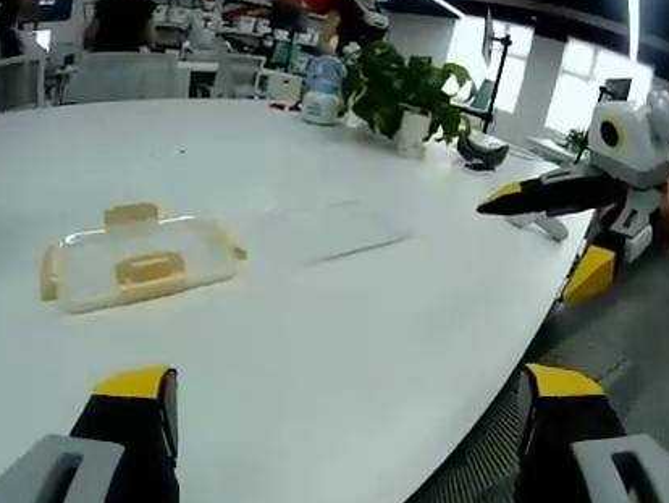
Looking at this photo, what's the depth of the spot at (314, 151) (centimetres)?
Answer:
71.3 centimetres.
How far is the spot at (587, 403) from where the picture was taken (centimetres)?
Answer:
7.4 centimetres.
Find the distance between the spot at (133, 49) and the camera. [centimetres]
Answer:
194.7 centimetres.
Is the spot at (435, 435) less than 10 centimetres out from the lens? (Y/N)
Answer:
N.
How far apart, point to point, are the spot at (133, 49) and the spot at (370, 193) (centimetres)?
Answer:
255.5 centimetres.
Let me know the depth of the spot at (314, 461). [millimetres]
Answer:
174 millimetres.
